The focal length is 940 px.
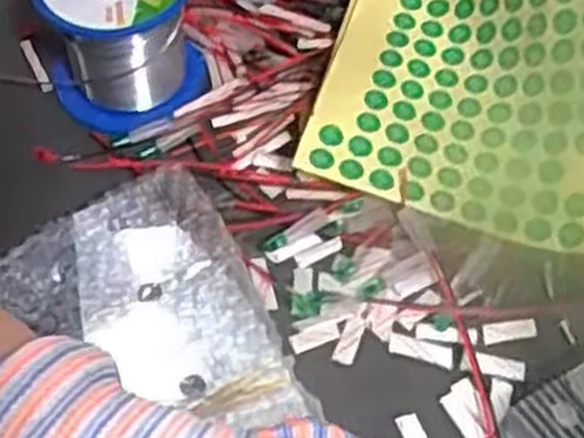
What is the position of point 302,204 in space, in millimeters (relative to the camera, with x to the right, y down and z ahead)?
(4, -6, 373)

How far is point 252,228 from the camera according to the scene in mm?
363

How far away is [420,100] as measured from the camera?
38.4 cm

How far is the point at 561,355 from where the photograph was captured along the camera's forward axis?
34.1 cm

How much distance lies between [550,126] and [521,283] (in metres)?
0.066

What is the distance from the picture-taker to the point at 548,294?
349 millimetres

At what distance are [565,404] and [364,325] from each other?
0.071 meters

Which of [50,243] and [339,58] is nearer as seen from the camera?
[50,243]

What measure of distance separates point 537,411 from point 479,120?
122 millimetres

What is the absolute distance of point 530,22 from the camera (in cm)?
38.2

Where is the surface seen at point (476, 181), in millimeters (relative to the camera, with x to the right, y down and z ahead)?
(71, -15, 368)

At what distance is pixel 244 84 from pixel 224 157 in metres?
0.038

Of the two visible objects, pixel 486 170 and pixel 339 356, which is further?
pixel 486 170

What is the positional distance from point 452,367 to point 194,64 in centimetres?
17.3

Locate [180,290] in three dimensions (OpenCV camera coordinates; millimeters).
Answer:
(-40, 25, 330)

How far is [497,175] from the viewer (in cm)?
37.0

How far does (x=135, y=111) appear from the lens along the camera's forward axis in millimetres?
397

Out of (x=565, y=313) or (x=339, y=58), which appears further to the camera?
(x=339, y=58)

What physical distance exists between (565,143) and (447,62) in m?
0.062

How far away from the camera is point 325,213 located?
36.3 centimetres

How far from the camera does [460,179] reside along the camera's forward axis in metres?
0.368
